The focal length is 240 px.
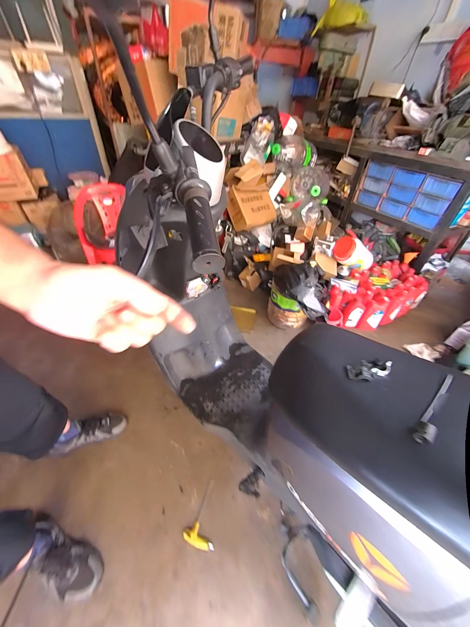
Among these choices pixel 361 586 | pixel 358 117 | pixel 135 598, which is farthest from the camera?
pixel 358 117

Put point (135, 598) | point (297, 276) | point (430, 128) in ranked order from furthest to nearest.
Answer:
1. point (430, 128)
2. point (297, 276)
3. point (135, 598)

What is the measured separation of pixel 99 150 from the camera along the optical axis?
6.938 feet

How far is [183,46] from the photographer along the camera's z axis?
4.273ft

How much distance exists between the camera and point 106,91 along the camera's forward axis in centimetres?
179.9

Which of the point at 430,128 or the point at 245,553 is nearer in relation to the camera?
the point at 245,553

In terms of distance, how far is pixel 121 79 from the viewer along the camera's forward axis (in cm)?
176.8

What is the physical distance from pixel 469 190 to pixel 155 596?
2450mm

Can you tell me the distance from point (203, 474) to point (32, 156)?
2.56 m

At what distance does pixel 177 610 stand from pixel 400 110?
2956 millimetres

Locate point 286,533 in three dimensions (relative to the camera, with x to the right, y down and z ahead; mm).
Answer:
(176, 754, 823)

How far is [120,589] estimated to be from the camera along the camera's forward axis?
0.70 m

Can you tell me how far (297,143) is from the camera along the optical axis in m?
2.05

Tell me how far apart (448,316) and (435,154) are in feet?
3.79

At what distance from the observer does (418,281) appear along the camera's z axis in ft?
5.55

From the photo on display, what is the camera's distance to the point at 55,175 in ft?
6.52

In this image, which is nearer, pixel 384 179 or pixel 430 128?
pixel 430 128

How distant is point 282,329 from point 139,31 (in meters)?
2.40

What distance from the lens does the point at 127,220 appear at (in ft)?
1.79

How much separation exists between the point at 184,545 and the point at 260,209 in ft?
6.33

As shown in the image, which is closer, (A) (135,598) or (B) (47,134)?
(A) (135,598)

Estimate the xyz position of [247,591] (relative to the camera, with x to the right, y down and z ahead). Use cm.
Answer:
(3.8, 87.4, 75.4)

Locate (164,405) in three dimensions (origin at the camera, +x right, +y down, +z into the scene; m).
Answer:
(-0.336, 0.440, 1.142)
